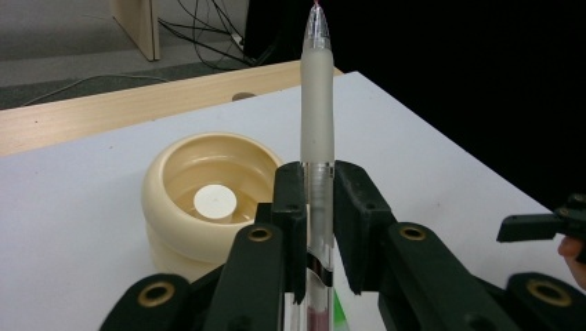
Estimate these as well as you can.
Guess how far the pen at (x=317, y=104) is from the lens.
Maybe 9.9 cm.
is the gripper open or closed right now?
it's closed around a pen.
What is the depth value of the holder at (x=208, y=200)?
Maybe 19.2 cm.
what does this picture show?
a dark gripper holding a clear pen upright over a white-topped table, with a round cream container behind it.
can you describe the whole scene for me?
two dark gripper fingers hold a clear pen with a pale grip, tip pointing up, in front of a white surface. to the left is a round cream container with a white disc-like piece inside, and part of another dark tool and some fingertips show at the right edge. in the background there's a wooden table edge, grey floor and some loose black cables.
